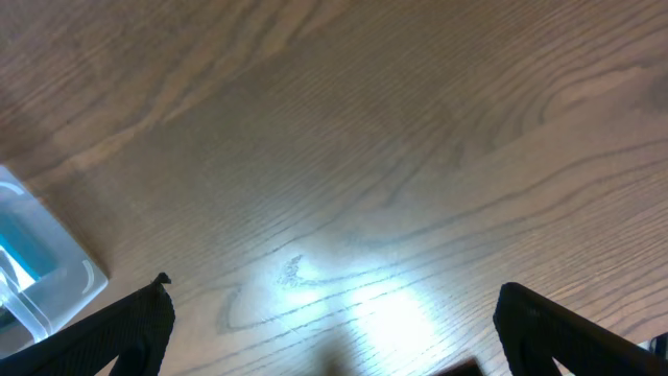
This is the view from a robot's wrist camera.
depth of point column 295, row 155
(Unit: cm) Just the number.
33.0
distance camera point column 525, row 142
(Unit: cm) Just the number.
32.0
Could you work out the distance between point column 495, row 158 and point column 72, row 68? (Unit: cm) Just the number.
41.2
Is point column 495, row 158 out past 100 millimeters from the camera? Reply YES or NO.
YES
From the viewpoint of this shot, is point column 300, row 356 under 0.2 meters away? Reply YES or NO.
NO
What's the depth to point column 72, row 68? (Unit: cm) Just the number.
31.8
